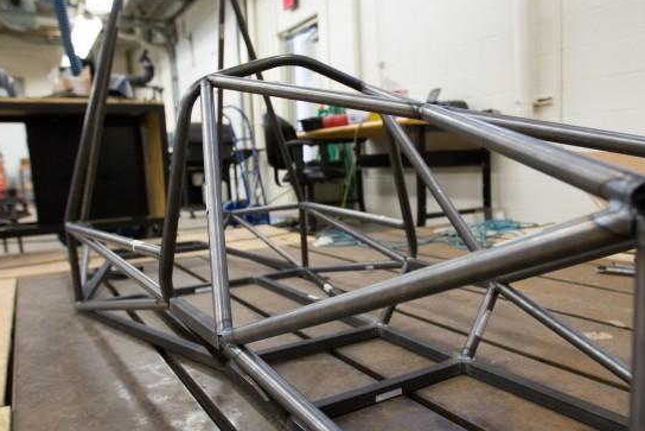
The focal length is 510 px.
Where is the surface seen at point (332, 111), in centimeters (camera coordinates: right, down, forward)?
(12, -87, 433)

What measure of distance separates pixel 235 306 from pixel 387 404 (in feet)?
2.56

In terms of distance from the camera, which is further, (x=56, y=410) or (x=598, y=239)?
(x=56, y=410)

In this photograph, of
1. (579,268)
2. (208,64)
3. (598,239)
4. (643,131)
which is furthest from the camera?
(208,64)

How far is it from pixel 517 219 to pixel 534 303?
2318 mm

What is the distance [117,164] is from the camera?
3.47m

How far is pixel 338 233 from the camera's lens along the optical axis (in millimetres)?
3039

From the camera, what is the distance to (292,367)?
99 centimetres

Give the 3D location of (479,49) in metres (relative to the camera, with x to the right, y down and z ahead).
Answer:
(1.00, -1.04, 3.11)

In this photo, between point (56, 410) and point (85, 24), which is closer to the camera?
point (56, 410)

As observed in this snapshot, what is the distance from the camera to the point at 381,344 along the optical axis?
42.8 inches

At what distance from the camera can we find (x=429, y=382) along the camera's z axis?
33.5 inches

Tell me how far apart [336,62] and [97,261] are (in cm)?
273

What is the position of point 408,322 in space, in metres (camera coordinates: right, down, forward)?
(0.22, 0.27, 1.25)

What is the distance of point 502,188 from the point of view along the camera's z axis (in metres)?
3.10

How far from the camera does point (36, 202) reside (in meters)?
3.34

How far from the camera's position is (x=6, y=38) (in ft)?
35.4

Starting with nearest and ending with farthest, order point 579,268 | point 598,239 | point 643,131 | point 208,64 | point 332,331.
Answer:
point 598,239 → point 332,331 → point 579,268 → point 643,131 → point 208,64

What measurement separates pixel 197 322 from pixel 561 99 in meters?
2.42

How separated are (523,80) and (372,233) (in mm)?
1313

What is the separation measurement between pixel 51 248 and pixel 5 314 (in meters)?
2.08

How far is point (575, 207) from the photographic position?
2585 millimetres
